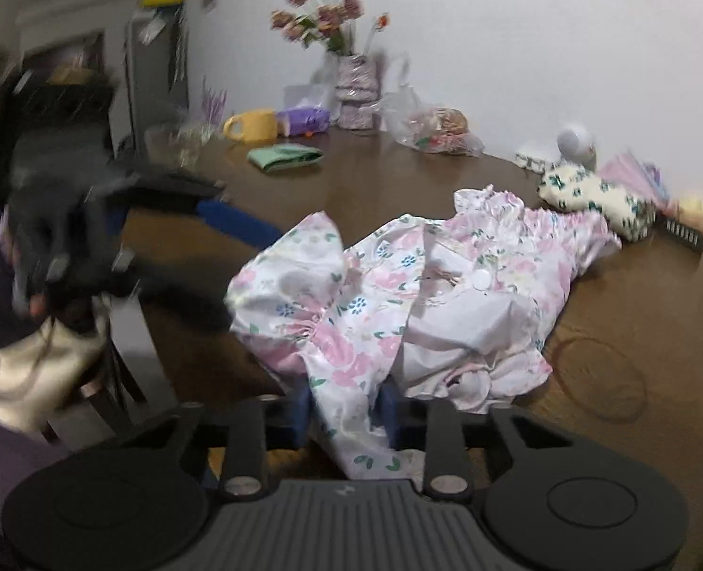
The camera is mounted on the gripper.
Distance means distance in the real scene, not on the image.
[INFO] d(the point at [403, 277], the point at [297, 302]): 2.3 inches
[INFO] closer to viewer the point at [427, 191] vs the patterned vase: the point at [427, 191]
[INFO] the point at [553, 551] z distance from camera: 1.4 inches
